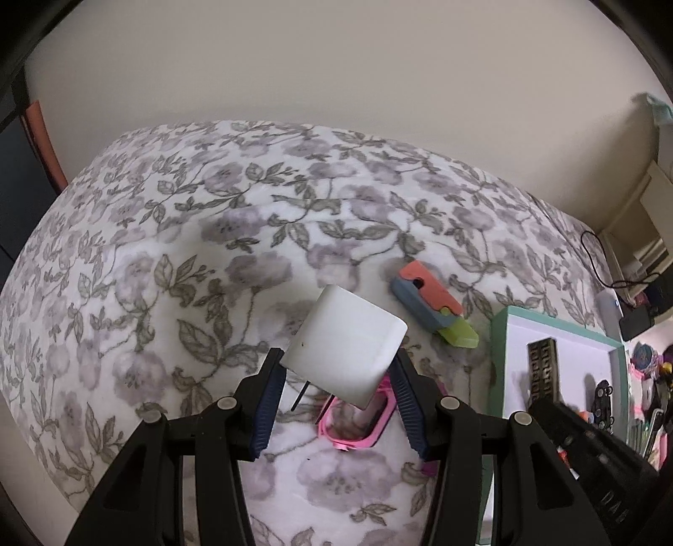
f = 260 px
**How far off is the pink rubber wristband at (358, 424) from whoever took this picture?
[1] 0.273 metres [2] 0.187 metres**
[2] 0.187 metres

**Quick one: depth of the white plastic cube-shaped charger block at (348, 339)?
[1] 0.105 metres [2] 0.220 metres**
[1] 0.105 metres

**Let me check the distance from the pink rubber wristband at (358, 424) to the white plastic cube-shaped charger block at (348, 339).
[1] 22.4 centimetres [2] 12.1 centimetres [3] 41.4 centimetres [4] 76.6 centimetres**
[2] 12.1 centimetres

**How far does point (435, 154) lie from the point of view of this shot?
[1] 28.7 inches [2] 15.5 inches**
[2] 15.5 inches

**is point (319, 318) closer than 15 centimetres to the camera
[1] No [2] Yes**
[2] Yes

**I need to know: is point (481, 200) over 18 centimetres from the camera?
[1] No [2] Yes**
[2] Yes

